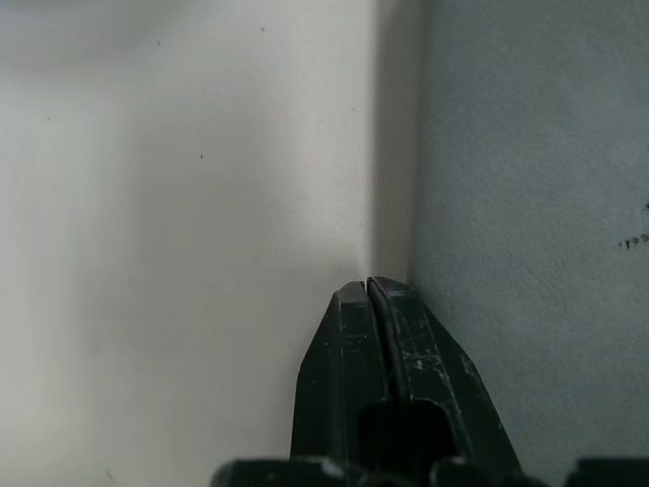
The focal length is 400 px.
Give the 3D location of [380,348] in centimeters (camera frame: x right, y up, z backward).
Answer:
(1.0, -1.8, -7.1)

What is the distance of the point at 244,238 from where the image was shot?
0.393 feet

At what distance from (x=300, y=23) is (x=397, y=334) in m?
0.085

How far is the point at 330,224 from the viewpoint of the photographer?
0.114 m

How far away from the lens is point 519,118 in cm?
8.4

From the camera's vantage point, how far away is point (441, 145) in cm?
8.8

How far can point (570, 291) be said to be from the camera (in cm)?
9.0

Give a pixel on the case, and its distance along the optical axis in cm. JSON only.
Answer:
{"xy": [537, 202], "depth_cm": 8.8}

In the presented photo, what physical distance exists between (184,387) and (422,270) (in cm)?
9.0

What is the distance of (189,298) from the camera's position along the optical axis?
0.127 meters

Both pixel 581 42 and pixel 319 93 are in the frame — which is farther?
pixel 319 93

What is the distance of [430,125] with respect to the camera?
89 mm

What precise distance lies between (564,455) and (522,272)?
45 mm

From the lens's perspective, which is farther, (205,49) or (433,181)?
(205,49)

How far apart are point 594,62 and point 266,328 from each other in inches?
4.12

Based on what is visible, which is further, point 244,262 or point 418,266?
point 244,262

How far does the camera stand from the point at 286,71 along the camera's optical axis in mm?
109

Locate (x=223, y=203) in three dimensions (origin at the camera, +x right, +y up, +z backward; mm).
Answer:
(-30, 13, -119)
